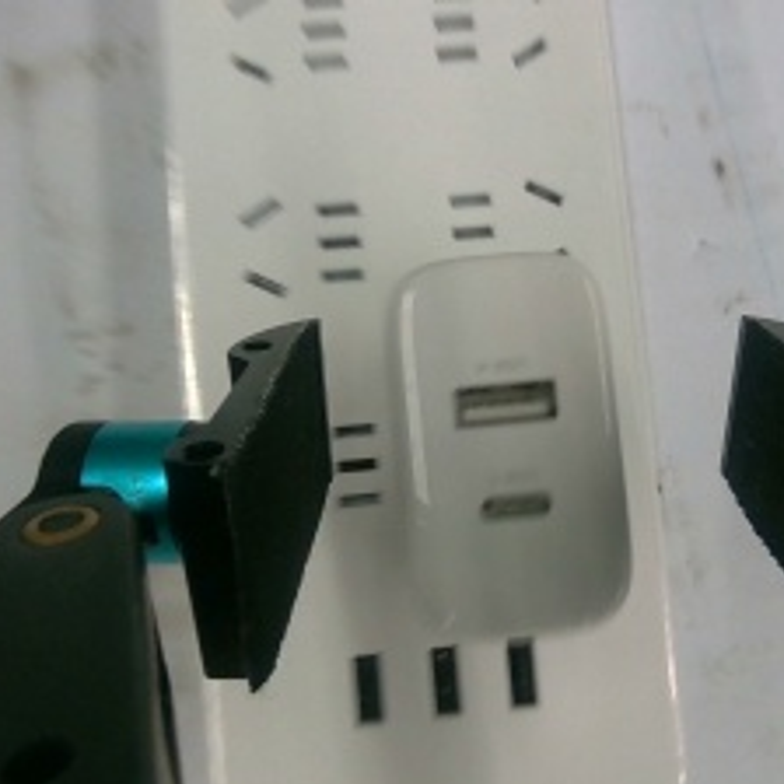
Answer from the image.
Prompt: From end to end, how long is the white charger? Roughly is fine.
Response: 7 centimetres

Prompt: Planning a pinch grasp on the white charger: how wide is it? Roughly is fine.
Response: 4 centimetres

